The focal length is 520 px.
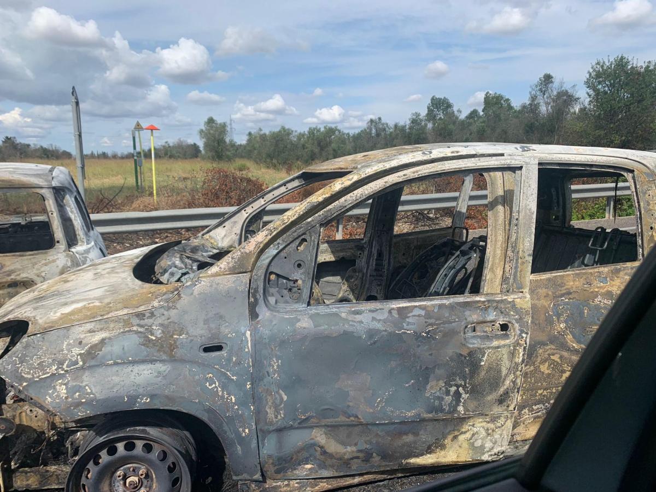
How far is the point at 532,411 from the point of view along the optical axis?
101 inches

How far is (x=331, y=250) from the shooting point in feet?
14.2

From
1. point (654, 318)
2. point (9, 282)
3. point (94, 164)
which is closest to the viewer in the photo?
point (654, 318)

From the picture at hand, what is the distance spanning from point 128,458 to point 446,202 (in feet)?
24.4

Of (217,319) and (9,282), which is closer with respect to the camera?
(217,319)

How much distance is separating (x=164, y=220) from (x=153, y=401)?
17.8ft

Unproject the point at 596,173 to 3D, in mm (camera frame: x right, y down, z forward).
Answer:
(1783, -482, 3451)

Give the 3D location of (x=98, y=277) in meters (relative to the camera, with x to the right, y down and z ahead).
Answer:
(-1.35, 0.18, 3.04)

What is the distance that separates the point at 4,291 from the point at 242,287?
2.60 m

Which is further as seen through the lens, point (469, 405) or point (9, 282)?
point (9, 282)

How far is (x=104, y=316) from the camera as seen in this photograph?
2.37 m

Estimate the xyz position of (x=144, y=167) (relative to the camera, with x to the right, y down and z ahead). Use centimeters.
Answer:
(-857, -367, 2427)

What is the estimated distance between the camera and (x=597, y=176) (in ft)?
11.8

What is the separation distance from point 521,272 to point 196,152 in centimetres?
3122

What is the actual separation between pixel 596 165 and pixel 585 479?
2198mm

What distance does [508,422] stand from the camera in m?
2.53

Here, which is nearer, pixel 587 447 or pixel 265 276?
pixel 587 447

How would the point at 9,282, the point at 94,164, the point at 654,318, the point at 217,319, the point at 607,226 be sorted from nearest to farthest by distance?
the point at 654,318, the point at 217,319, the point at 9,282, the point at 607,226, the point at 94,164

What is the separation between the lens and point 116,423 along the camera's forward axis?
239cm

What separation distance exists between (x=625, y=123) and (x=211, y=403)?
62.2 feet

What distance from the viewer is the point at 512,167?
263 centimetres

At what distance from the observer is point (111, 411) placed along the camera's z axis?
2287mm

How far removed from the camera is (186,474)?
240 centimetres
